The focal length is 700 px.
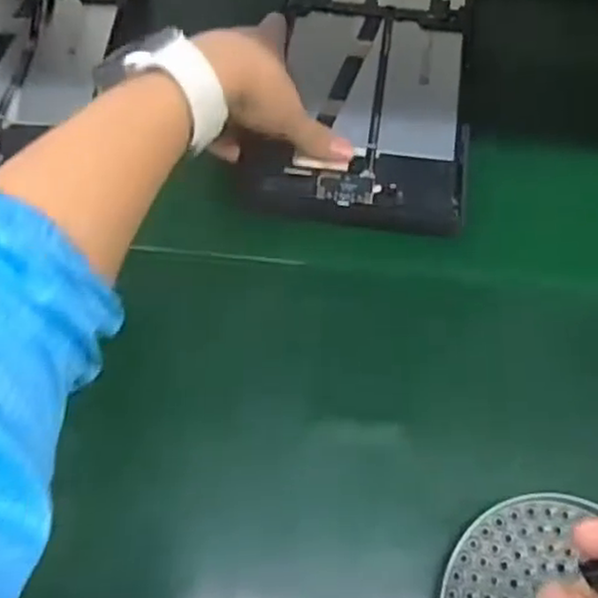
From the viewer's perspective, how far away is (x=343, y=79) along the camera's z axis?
0.494 m

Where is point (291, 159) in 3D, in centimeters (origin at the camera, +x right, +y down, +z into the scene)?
(-0.4, -9.6, 46.2)

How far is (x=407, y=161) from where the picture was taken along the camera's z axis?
1.502 ft

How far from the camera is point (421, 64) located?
1.637 feet

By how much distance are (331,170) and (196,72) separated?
0.460 ft

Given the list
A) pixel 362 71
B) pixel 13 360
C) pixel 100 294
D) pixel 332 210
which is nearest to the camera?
pixel 13 360

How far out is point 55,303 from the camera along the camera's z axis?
0.899ft

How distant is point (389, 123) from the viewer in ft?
1.557

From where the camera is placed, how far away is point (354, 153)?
1.523ft

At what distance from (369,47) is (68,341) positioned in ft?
1.114

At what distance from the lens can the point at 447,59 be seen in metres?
0.498

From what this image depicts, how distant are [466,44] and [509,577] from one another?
362mm

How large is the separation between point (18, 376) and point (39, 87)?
0.324 metres

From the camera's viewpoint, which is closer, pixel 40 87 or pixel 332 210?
pixel 332 210

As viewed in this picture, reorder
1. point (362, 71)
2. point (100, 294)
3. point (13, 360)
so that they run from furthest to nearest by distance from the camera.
1. point (362, 71)
2. point (100, 294)
3. point (13, 360)

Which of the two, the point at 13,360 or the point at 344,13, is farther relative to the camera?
the point at 344,13

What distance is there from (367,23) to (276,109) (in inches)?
6.43

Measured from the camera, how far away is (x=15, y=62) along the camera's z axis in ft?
1.692

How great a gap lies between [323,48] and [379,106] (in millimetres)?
69

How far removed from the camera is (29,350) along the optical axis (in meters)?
0.262

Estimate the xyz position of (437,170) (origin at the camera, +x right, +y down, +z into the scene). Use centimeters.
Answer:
(9.3, -8.7, 45.3)

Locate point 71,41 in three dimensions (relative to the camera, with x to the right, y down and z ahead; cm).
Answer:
(-17.4, -19.9, 52.7)
